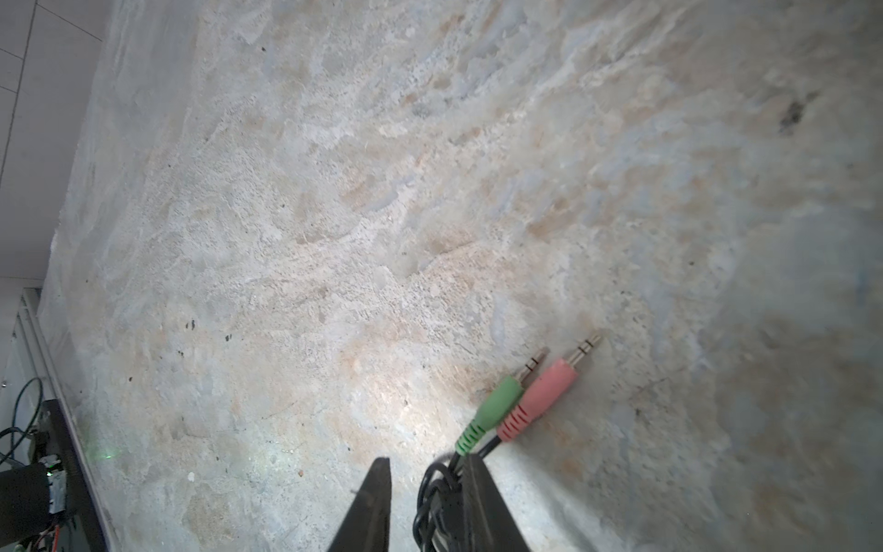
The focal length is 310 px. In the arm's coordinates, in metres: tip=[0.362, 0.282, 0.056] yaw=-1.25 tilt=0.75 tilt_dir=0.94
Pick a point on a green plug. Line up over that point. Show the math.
Green plug: pixel (495, 406)
Going straight down, the gripper lands at: (465, 439)
Gap right in the image ≈ 0.015 m
Gap up in the image ≈ 0.015 m
Image right, in the arm's axes = (cos(yaw), sin(yaw)) = (cos(-1.25), sin(-1.25)) = (0.315, -0.949)
Image up, in the arm's axes = (-sin(yaw), cos(yaw)) = (0.949, 0.315)
Move = gap right × image right + gap up × image up = 0.015 × (0.315, -0.949) + 0.015 × (0.949, 0.315) = (0.019, -0.010) m
Goal = tip + move = (0.362, 0.282) + (0.019, -0.010) = (0.381, 0.272) m
Length of the move = √(0.019² + (-0.010)²) = 0.021 m
Lined up before moving (within 0.02 m)? 0.021 ≥ 0.02, so no
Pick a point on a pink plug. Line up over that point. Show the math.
Pink plug: pixel (537, 399)
Going straight down, the gripper lands at: (465, 439)
Gap right in the image ≈ 0.030 m
Gap up in the image ≈ 0.018 m
Image right, in the arm's axes = (cos(yaw), sin(yaw)) = (cos(-1.25), sin(-1.25)) = (0.315, -0.949)
Image up, in the arm's axes = (-sin(yaw), cos(yaw)) = (0.949, 0.315)
Move = gap right × image right + gap up × image up = 0.030 × (0.315, -0.949) + 0.018 × (0.949, 0.315) = (0.027, -0.023) m
Goal = tip + move = (0.362, 0.282) + (0.027, -0.023) = (0.389, 0.259) m
Length of the move = √(0.027² + (-0.023)²) = 0.035 m
Lined up before moving (within 0.02 m)? 0.035 ≥ 0.02, so no
